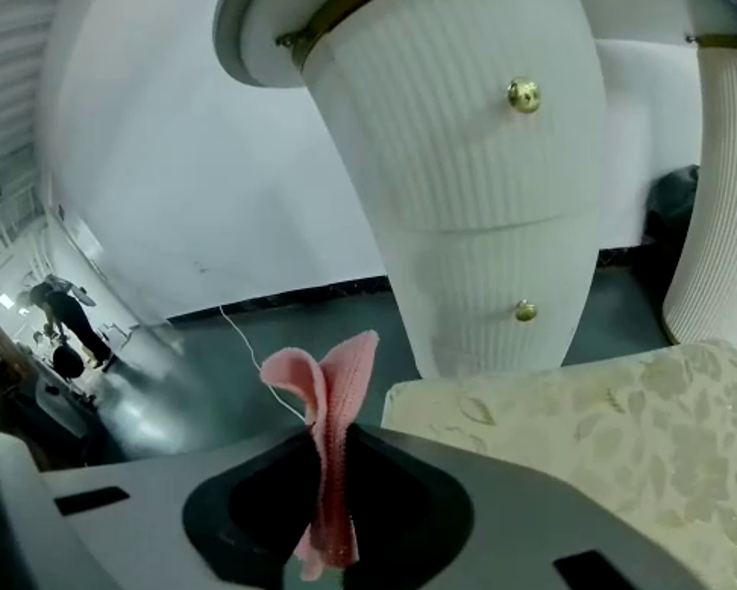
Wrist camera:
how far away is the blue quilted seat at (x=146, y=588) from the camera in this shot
There isn't a blue quilted seat in this view.
How much distance separates the camera from the surface at (x=220, y=401)?
88.1 cm.
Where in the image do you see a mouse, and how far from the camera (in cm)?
I can't spot any mouse.
Need the closer of the surface at (x=337, y=302) and the surface at (x=341, y=399) to the camera.
The surface at (x=341, y=399) is the nearer one.
Checking: how far is the surface at (x=499, y=448) from the white ribbed pedestal at (x=479, y=193)?
That's roughly 19.5 cm.
